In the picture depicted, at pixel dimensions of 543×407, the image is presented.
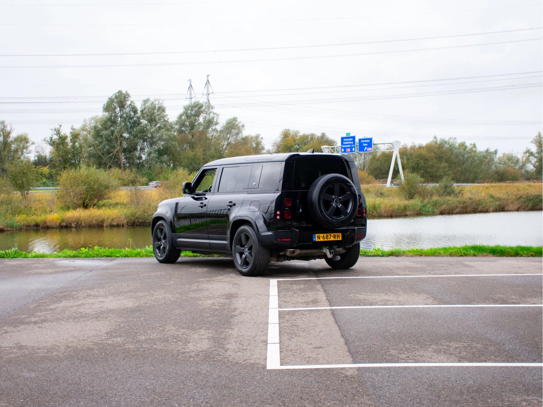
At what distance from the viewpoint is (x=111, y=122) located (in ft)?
207

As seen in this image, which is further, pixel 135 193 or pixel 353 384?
pixel 135 193

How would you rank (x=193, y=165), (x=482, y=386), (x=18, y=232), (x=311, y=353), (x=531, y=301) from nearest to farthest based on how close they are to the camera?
1. (x=482, y=386)
2. (x=311, y=353)
3. (x=531, y=301)
4. (x=18, y=232)
5. (x=193, y=165)

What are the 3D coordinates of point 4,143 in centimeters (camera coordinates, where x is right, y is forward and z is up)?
(-2739, 5302, 618)

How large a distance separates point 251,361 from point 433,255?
8.99 meters

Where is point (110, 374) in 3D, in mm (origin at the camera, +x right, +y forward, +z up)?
(-1245, 3992, -1324)

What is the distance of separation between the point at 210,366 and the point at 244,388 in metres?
0.55

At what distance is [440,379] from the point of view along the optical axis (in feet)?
12.7

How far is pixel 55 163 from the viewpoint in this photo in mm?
56463

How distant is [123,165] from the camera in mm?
62433

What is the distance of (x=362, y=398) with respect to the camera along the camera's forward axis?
3496mm

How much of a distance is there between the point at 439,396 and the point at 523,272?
6549 millimetres

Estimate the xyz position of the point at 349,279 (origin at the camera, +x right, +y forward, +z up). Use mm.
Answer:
(1269, 8438, -1233)

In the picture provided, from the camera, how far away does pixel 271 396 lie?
356 cm

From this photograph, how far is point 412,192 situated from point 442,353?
39.1 metres

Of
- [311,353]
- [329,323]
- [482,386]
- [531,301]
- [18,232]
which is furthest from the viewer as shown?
[18,232]

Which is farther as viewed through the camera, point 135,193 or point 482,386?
point 135,193

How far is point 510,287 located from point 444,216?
98.9ft

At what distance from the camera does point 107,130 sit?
62464 millimetres

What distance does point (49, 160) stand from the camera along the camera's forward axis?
67.7 meters

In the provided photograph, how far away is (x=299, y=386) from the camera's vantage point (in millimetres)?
3738

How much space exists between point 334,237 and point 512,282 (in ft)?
9.49

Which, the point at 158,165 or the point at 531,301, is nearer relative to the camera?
the point at 531,301
